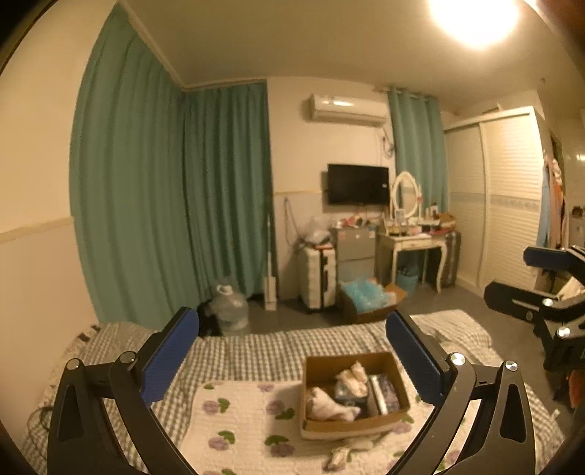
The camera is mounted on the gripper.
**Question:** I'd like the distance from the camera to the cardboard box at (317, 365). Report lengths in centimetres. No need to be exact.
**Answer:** Approx. 48 cm

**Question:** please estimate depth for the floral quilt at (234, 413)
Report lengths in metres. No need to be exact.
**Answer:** Approx. 0.41 m

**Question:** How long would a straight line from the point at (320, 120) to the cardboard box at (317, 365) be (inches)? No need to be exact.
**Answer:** Approx. 93 in

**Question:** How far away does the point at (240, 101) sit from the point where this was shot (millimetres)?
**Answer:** Approx. 2037 mm

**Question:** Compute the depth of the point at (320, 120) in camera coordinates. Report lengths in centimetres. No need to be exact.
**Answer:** Approx. 215 cm

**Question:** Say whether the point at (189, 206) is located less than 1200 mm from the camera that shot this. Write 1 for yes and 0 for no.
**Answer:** 0

